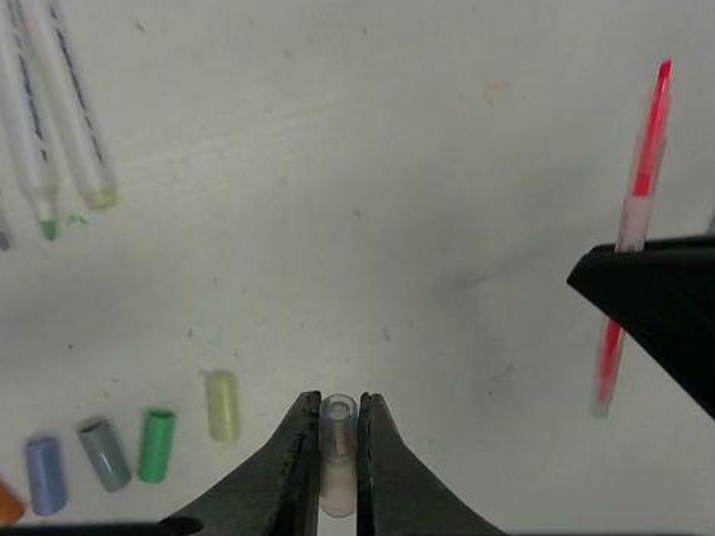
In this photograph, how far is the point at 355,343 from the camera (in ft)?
1.013

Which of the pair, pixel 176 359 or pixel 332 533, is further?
pixel 332 533

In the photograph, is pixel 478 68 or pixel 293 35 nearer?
pixel 293 35

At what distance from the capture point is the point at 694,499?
16.24 inches

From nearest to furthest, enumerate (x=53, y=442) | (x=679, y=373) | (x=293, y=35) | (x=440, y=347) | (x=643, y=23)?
(x=679, y=373) < (x=53, y=442) < (x=293, y=35) < (x=440, y=347) < (x=643, y=23)

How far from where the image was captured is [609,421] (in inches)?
14.86

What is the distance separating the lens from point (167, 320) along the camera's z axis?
0.273 metres

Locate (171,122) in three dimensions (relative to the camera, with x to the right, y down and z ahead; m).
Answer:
(-0.084, -0.066, 0.273)

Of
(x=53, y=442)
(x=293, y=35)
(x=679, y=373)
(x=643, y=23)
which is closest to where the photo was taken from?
(x=679, y=373)

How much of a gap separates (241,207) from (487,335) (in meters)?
0.158

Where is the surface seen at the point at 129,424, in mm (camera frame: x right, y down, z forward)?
(-104, 72, 268)

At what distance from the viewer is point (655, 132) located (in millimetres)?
199

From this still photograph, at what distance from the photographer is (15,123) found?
0.809ft

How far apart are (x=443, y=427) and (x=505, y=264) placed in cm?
10.1

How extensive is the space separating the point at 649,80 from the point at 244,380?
32.2 cm

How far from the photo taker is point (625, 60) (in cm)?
37.5

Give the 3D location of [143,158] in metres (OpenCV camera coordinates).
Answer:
(-0.095, -0.049, 0.268)

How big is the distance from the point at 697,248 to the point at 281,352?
7.47 inches

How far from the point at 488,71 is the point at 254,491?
30.5 cm

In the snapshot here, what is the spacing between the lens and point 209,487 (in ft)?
0.904

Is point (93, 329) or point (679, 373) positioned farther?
point (93, 329)

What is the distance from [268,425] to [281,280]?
73 millimetres

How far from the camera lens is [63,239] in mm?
257
